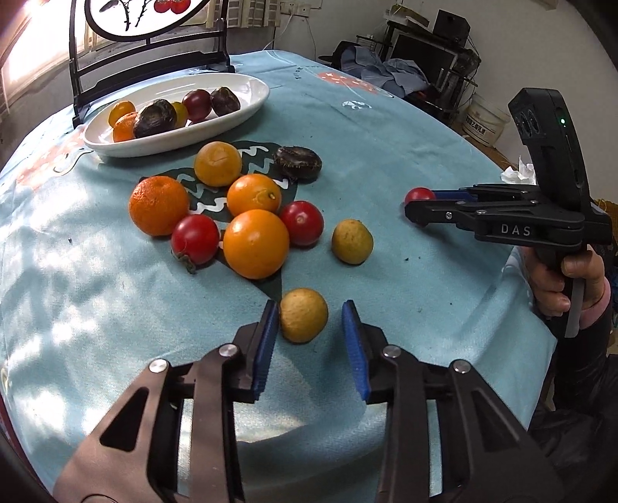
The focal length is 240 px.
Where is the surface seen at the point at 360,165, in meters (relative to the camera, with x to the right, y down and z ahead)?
(0.052, -0.083, 0.231)

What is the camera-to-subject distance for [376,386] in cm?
6.5

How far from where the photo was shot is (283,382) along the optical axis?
0.344ft

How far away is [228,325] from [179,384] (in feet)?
0.184

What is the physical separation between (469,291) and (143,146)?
0.299m

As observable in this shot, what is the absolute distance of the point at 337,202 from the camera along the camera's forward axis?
0.631 feet

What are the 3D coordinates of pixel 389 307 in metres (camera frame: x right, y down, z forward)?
(0.050, 0.038, 0.140)

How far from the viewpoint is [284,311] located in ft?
0.365

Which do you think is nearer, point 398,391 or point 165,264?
point 398,391

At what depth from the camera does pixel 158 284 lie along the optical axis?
12.3 centimetres

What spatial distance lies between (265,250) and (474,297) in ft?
0.524

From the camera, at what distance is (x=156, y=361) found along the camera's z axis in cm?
6.5

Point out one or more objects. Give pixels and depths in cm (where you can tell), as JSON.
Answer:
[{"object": "dark brown fruit", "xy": [297, 163], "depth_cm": 18.7}, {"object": "small yellow-green fruit", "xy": [304, 315], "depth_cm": 10.9}, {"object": "white oval plate", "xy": [247, 106]}]

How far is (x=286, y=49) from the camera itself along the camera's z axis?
959 mm

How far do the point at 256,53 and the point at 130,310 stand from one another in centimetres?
78.9

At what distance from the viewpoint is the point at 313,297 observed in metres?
0.115

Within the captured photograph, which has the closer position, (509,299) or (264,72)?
(509,299)

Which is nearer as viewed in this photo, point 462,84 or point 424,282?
point 424,282
